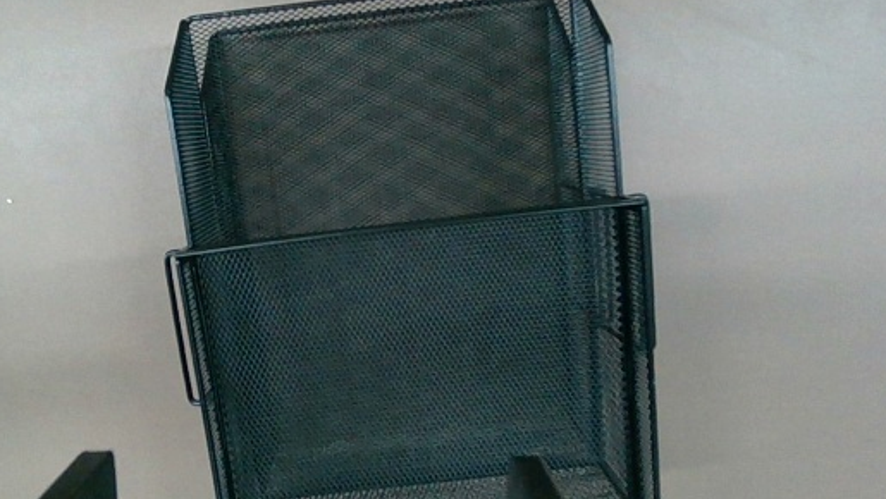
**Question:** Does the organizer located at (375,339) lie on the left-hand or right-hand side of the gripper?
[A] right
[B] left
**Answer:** [A] right

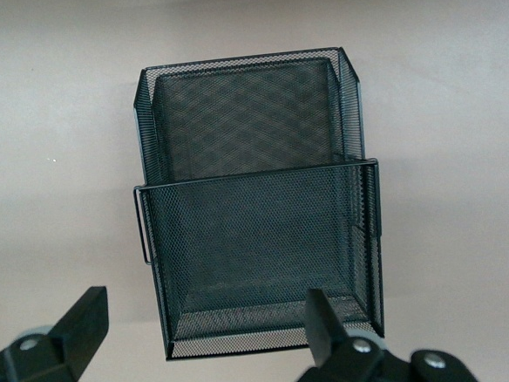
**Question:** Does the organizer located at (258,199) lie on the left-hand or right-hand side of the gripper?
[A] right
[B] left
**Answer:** [A] right

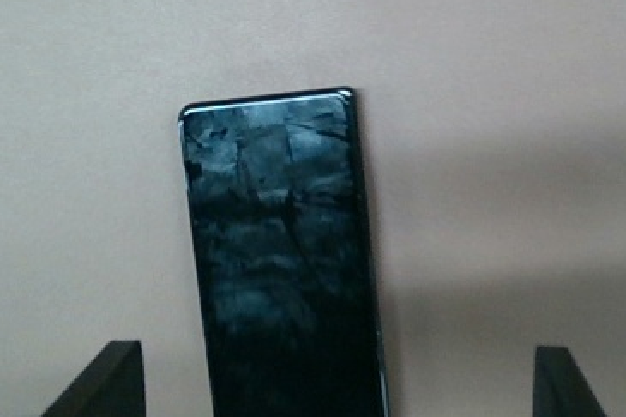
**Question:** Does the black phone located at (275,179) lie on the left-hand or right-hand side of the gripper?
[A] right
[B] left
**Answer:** [B] left

